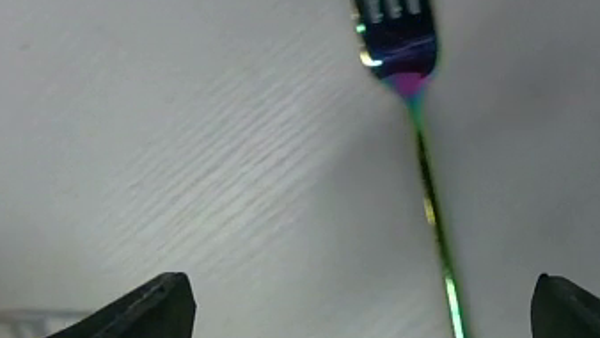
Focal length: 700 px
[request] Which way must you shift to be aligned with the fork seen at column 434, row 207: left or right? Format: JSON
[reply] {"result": "right"}
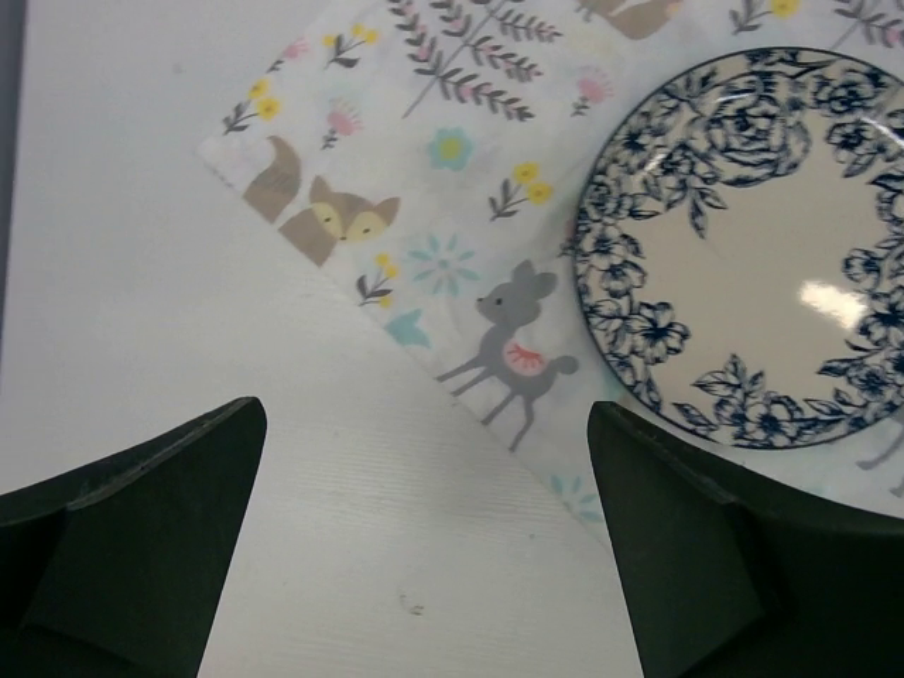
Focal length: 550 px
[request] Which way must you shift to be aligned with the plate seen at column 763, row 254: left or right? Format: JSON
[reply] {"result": "right"}
